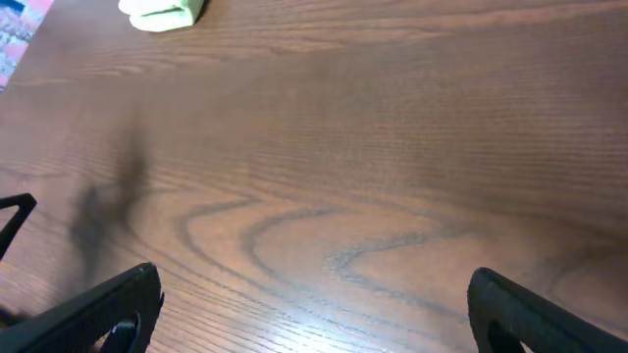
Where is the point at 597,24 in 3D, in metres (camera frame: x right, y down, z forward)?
(0.220, -0.116, 0.243)

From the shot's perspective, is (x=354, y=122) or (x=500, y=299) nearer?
(x=500, y=299)

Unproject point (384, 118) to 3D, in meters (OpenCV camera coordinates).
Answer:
(0.067, -0.052, 0.292)

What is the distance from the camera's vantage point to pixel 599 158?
8.41 inches

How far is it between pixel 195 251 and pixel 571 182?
329 millimetres

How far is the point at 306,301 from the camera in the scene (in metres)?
0.26

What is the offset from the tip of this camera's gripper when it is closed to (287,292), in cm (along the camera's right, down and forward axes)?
(-2.1, 6.7, 18.0)

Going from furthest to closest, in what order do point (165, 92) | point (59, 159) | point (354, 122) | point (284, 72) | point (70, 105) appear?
point (70, 105)
point (59, 159)
point (165, 92)
point (284, 72)
point (354, 122)

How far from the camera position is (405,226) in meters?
0.25

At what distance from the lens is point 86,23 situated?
2.155ft

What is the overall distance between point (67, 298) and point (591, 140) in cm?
55.7

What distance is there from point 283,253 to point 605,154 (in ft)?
0.83

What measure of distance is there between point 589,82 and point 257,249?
29.8cm

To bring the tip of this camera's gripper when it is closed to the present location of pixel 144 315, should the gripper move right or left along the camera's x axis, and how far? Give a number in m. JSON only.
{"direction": "left", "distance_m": 0.047}

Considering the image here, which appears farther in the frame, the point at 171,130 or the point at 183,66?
the point at 183,66

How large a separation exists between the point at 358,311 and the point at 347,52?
0.25 meters

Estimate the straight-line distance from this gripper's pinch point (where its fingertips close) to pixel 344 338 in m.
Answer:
0.17

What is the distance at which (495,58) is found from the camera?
267mm

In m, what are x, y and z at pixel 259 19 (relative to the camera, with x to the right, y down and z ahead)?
(-0.068, -0.206, 0.417)

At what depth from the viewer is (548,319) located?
64mm

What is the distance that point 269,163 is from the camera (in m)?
0.33

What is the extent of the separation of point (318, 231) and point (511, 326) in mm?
214

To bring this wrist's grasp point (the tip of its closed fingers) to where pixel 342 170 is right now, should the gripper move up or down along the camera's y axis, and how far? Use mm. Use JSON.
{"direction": "up", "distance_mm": 40}

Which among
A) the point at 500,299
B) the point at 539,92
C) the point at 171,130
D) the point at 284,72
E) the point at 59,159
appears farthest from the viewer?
the point at 59,159

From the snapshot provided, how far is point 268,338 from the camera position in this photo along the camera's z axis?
26.7cm

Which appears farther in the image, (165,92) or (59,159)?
(59,159)

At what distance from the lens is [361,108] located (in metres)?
0.31
